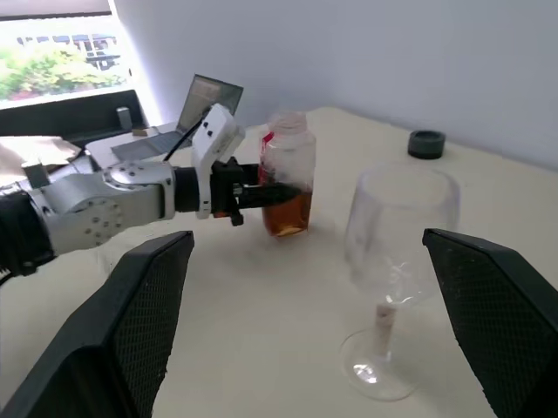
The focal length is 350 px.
> Determine whether the spot at (272, 180) is positioned at a distance of less than 23 centimeters from the camera.
Nope.
> Find the distance between the spot at (501, 248) and the camera. (in centimeters)
7.8
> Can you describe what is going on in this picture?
A white and black robot arm is gripping a clear container of amber liquid on a pale table. A clear stemmed glass stands nearby, with a small black round object behind it and the dark fingers of another gripper in the foreground. A laptop and a bright window are in the background.
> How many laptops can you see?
There is one laptop.
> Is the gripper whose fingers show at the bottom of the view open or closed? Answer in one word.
Open
